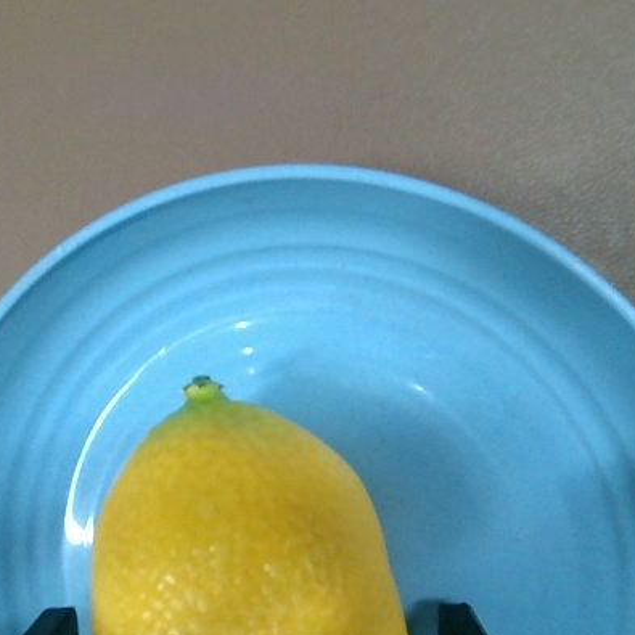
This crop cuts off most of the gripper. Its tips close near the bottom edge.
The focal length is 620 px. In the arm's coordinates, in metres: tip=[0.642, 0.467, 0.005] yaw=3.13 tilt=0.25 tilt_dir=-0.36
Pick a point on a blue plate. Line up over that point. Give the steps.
Blue plate: pixel (545, 462)
Where the gripper would land: (260, 614)
Error right in the image: about 0.070 m
Error up in the image: about 0.042 m
Image right, in the arm's axes = (cos(yaw), sin(yaw)) = (cos(3.13), sin(3.13)) = (-1.000, 0.012)
Image up, in the arm's axes = (-sin(yaw), cos(yaw)) = (-0.012, -1.000)
Move = error right * image right + error up * image up = 0.070 * (-1.000, 0.012) + 0.042 * (-0.012, -1.000) = (-0.071, -0.041) m
Goal = tip + move = (0.642, 0.467) + (-0.071, -0.041) = (0.571, 0.426) m
Length of the move = sqrt((-0.071)^2 + (-0.041)^2) = 0.082 m
Already lined up (within 0.02 m)? 0.082 >= 0.02, so no
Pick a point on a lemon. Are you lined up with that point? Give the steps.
Lemon: pixel (253, 634)
Where the gripper would land: (260, 614)
Error right in the image: about 0.017 m
Error up in the image: about 0.021 m, after correcting for the viewing angle (in raw pixels, the point is below the landing spot)
Image right, in the arm's axes = (cos(yaw), sin(yaw)) = (cos(3.13), sin(3.13)) = (-1.000, 0.012)
Image up, in the arm's axes = (-sin(yaw), cos(yaw)) = (-0.012, -1.000)
Move = error right * image right + error up * image up = 0.017 * (-1.000, 0.012) + 0.021 * (-0.012, -1.000) = (-0.017, -0.021) m
Goal = tip + move = (0.642, 0.467) + (-0.017, -0.021) = (0.625, 0.446) m
Length of the move = sqrt((-0.017)^2 + (-0.021)^2) = 0.027 m
Lined up (within 0.02 m)? 0.027 >= 0.02, so no
